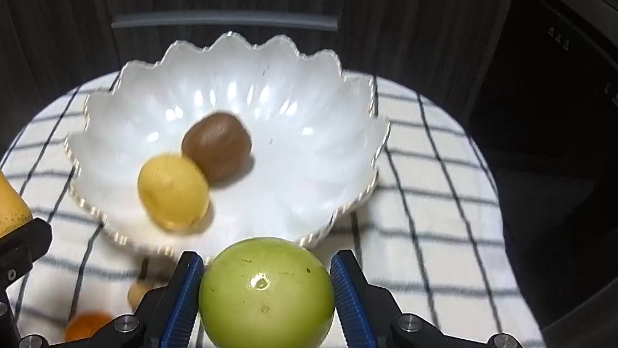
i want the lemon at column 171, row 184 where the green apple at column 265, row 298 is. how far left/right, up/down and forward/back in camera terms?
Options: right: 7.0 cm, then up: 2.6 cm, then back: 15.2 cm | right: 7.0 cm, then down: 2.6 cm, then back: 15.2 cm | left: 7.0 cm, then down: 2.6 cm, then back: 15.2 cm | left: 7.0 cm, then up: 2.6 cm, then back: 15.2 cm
right: 7.0 cm, then down: 2.6 cm, then back: 15.2 cm
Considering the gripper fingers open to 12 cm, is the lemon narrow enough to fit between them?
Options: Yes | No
Yes
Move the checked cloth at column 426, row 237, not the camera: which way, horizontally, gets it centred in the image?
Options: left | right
left
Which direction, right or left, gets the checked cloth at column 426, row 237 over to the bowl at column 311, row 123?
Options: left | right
left
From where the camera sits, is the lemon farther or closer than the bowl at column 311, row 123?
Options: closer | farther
closer
